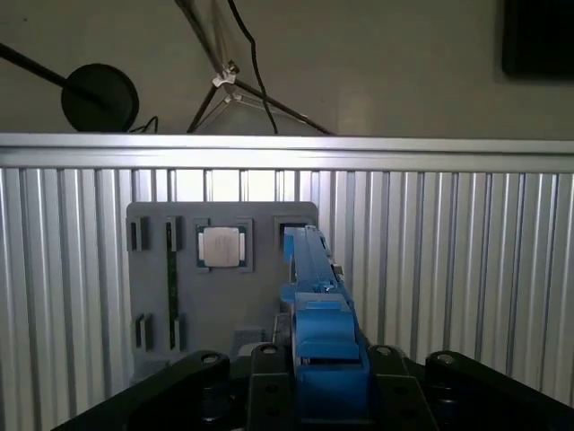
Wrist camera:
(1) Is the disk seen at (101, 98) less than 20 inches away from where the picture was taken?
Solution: no
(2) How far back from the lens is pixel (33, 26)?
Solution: ~45.5 inches
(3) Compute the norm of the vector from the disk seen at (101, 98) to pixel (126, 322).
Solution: ~39.3 inches
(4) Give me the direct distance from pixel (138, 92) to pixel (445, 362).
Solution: ~50.7 inches
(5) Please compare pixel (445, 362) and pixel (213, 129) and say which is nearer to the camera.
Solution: pixel (445, 362)
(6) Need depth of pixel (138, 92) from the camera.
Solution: ~46.4 inches
